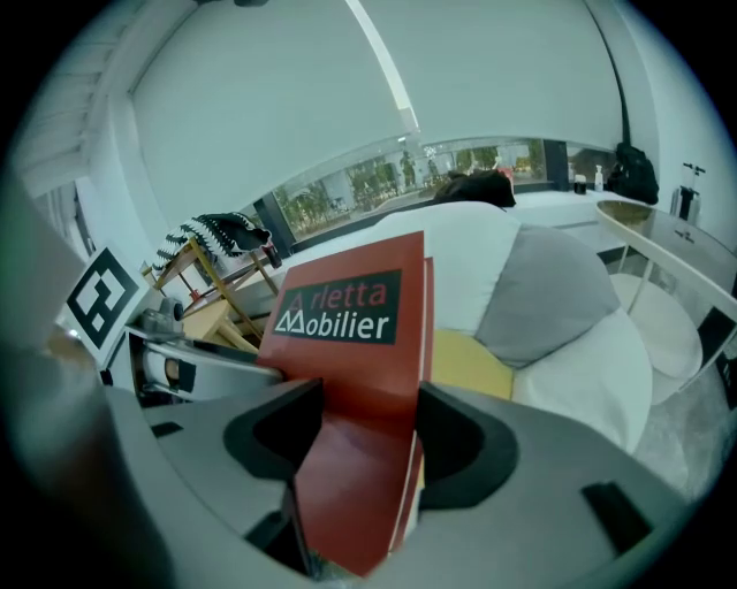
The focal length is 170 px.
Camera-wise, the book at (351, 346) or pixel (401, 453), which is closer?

Pixel (401, 453)

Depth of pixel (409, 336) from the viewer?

~0.09 m

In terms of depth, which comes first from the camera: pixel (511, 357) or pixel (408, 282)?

Pixel (408, 282)

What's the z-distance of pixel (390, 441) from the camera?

~0.08 m

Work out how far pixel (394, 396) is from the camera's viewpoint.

~0.08 m

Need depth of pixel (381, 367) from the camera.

~0.09 m

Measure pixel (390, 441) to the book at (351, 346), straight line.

~0.06 m

